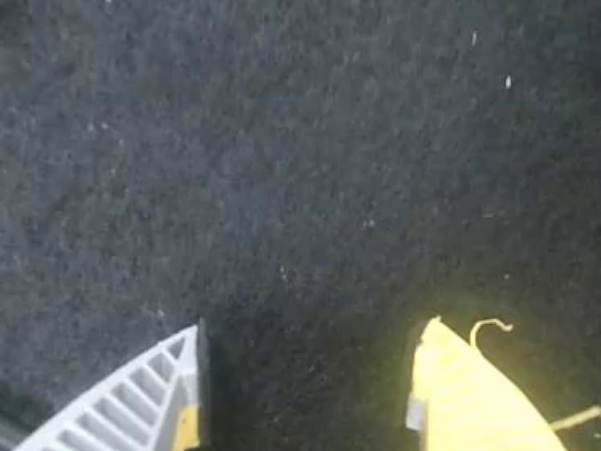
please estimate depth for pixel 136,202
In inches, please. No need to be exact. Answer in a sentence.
Pixel 136,202 is at a depth of 5 in.
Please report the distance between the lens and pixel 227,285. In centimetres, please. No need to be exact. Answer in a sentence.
The z-distance from the camera to pixel 227,285 is 13 cm.
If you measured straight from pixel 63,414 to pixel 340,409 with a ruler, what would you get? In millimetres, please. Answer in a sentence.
In the real scene, pixel 63,414 and pixel 340,409 are separated by 51 mm, point to point.
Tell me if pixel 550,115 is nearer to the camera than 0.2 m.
yes
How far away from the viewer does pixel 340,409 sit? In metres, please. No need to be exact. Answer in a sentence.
From the viewpoint of this photo, pixel 340,409 is 0.13 m away.
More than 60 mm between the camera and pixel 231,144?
yes
